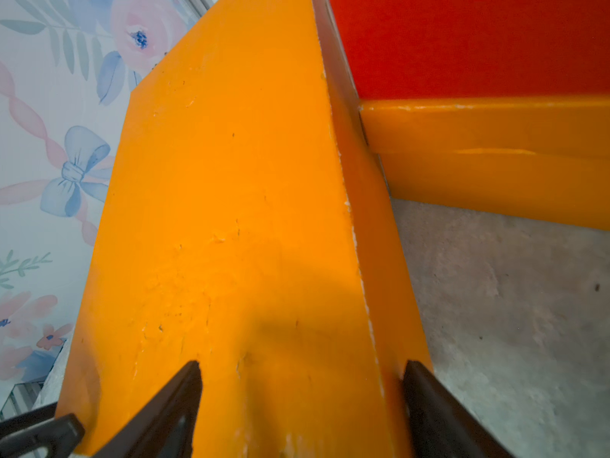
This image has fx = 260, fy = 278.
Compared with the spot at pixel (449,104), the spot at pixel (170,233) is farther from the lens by 0.040 m.
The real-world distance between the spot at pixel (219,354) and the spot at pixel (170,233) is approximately 0.088 m.
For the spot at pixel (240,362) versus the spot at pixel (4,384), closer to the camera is the spot at pixel (240,362).
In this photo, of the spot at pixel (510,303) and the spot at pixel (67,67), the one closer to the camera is the spot at pixel (510,303).
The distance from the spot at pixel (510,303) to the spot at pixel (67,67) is 0.632 m.
